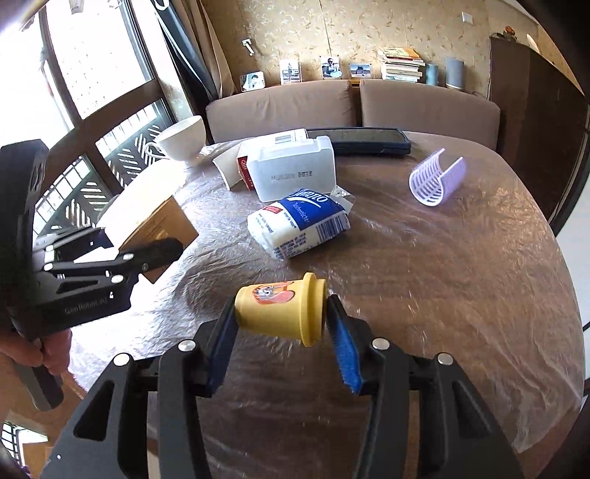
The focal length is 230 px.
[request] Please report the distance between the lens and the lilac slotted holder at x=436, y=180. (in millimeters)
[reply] Around 164 millimeters
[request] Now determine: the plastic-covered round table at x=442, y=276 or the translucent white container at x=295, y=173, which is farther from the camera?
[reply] The translucent white container
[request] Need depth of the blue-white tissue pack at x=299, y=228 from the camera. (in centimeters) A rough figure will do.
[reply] Around 17 centimeters
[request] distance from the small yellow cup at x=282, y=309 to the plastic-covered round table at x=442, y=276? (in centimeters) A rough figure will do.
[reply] Around 12 centimeters
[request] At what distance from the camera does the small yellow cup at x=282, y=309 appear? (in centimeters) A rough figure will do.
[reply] Around 10 centimeters
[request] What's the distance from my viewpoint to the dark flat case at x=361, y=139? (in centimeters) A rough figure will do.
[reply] Around 24 centimeters
